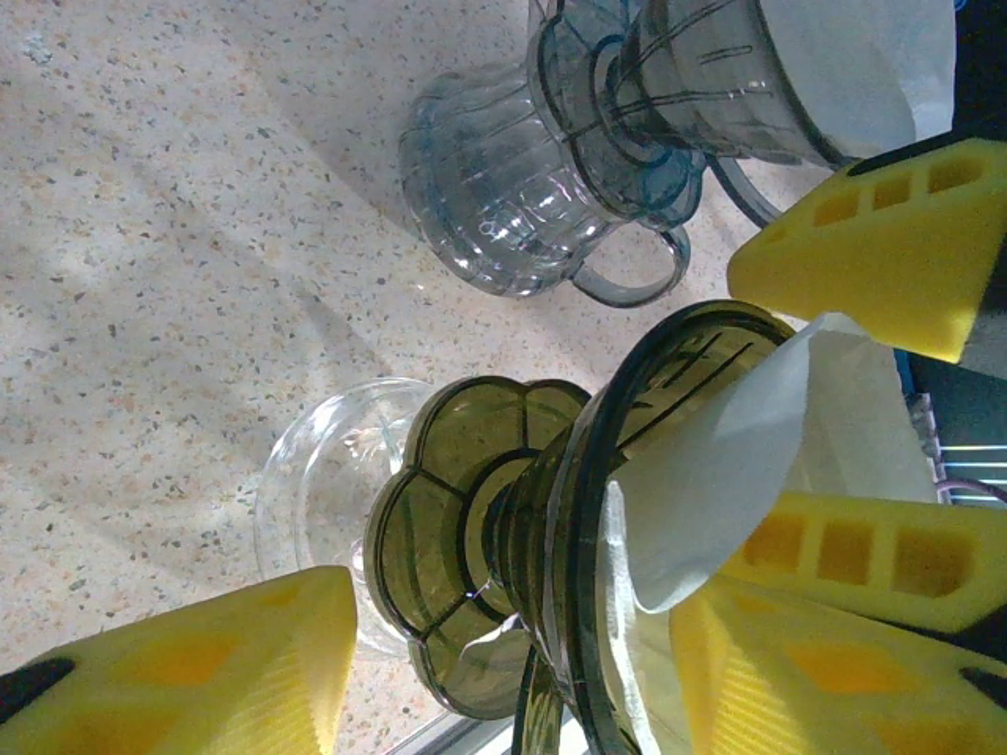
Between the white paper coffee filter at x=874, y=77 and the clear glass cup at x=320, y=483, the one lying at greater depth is the clear glass cup.
